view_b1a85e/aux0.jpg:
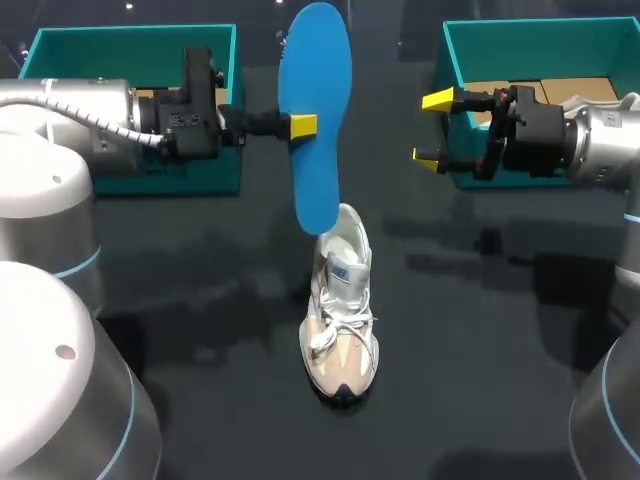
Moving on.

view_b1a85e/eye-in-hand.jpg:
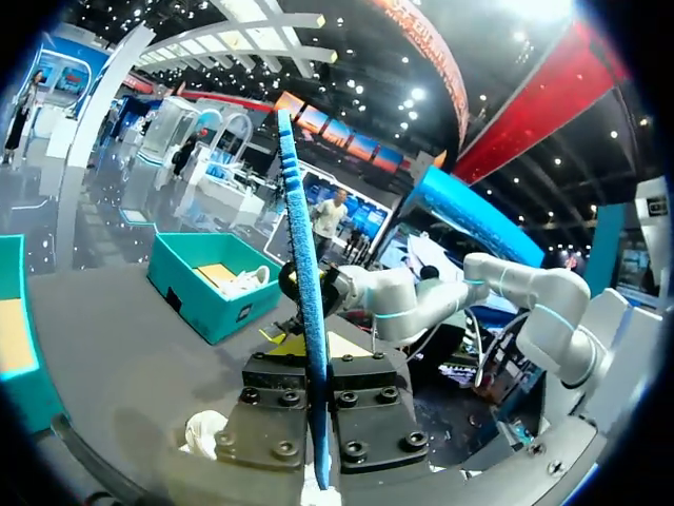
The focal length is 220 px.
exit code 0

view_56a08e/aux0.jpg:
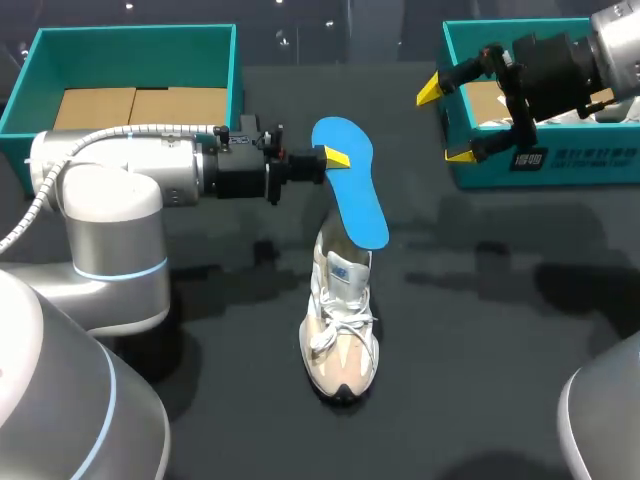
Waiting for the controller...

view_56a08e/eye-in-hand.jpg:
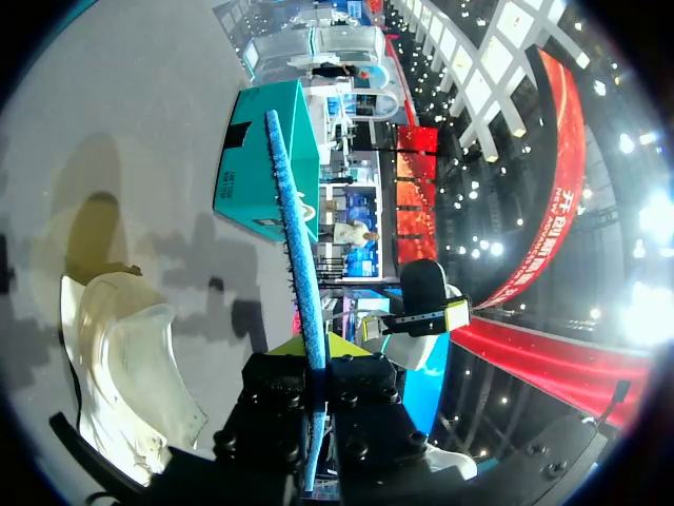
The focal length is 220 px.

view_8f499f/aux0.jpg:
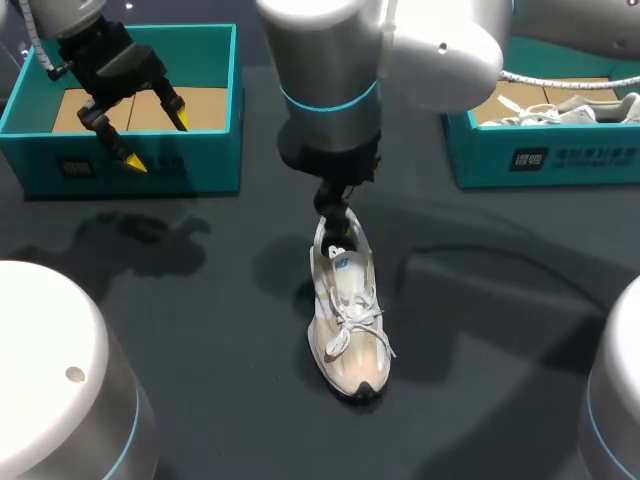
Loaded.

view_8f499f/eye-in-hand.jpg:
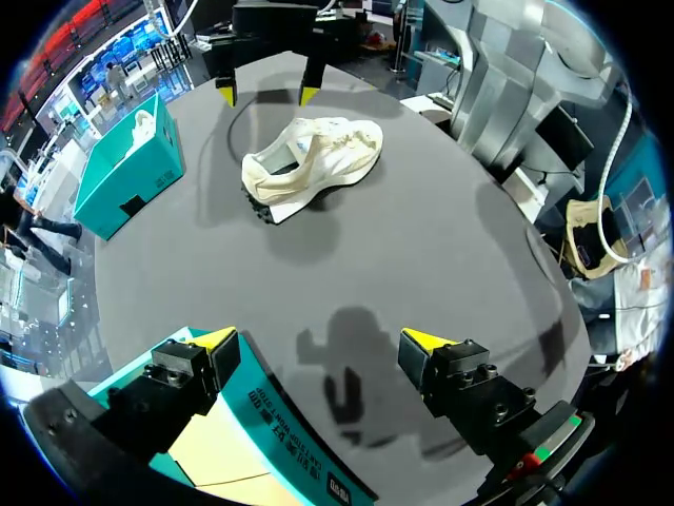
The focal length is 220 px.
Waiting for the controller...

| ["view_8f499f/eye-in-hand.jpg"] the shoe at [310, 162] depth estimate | 0.3 m |
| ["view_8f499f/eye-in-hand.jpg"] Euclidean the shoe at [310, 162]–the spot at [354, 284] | 0.2 m |
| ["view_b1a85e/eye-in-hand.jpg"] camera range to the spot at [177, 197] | 3.9 m |
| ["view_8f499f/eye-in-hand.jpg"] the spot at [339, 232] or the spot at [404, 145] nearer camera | The spot at [339, 232] |
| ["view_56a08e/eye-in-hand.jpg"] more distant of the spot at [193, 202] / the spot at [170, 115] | The spot at [193, 202] |
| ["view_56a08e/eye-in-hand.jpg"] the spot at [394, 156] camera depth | 6.3 m |
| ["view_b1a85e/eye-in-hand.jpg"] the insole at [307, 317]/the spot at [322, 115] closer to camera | The insole at [307, 317] |
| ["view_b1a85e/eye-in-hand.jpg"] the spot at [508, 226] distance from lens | 2.3 m |
